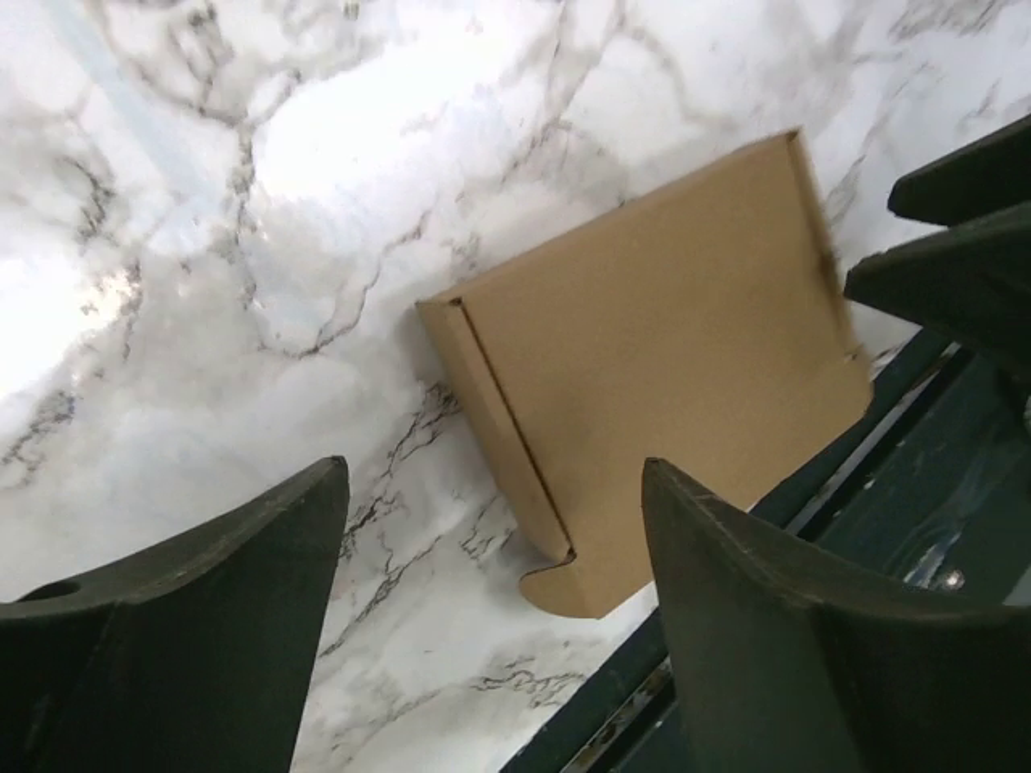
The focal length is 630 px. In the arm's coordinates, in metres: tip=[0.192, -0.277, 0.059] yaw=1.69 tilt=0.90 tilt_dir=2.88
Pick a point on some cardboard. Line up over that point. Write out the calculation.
Cardboard: at (679, 330)
Going straight down, the gripper lands at: (435, 448)
Offset right in the picture ~ 0.066 m
Offset up in the picture ~ 0.034 m
Picture right, in the arm's axes = (cos(yaw), sin(yaw)) = (cos(1.69), sin(1.69)) = (-0.119, 0.993)
Picture up, in the arm's axes = (-sin(yaw), cos(yaw)) = (-0.993, -0.119)
Move = offset right * picture right + offset up * picture up = 0.066 * (-0.119, 0.993) + 0.034 * (-0.993, -0.119) = (-0.042, 0.061) m
Goal = tip + move = (0.192, -0.277) + (-0.042, 0.061) = (0.150, -0.216) m
Length of the move = sqrt((-0.042)**2 + 0.061**2) = 0.074 m
Already lined up (within 0.02 m)? 0.074 >= 0.02, so no
